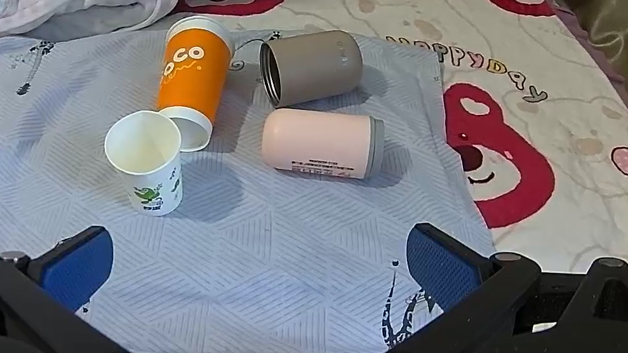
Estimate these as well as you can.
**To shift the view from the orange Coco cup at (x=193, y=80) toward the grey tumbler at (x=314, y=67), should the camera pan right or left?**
right

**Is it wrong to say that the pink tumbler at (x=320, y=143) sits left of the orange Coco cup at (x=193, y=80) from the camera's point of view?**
yes

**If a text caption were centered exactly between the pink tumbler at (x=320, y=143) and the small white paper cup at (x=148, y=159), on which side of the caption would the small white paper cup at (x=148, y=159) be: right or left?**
left

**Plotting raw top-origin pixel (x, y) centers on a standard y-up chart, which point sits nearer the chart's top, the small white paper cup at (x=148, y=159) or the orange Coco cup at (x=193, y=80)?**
the small white paper cup

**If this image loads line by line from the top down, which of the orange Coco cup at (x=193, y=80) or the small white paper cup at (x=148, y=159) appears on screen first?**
the orange Coco cup

